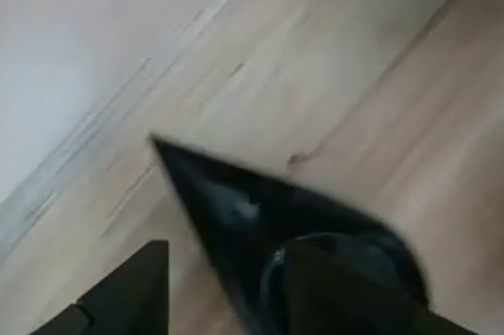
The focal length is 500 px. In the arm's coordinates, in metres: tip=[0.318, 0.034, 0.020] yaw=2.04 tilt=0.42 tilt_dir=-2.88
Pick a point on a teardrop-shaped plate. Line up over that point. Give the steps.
Teardrop-shaped plate: at (254, 213)
Going straight down, the gripper lands at: (222, 262)
Error right in the picture ≈ 0.008 m
Error up in the picture ≈ 0.012 m
Picture right, in the arm's axes = (cos(yaw), sin(yaw)) = (cos(2.04), sin(2.04)) = (-0.452, 0.892)
Picture up, in the arm's axes = (-sin(yaw), cos(yaw)) = (-0.892, -0.452)
Move = error right × picture right + error up × picture up = 0.008 × (-0.452, 0.892) + 0.012 × (-0.892, -0.452) = (-0.014, 0.002) m
Target = tip + move = (0.318, 0.034) + (-0.014, 0.002) = (0.304, 0.036) m
Distance to move = √((-0.014)² + 0.002²) = 0.014 m
Lined up to begin with (within 0.02 m)? 0.014 < 0.02, so yes
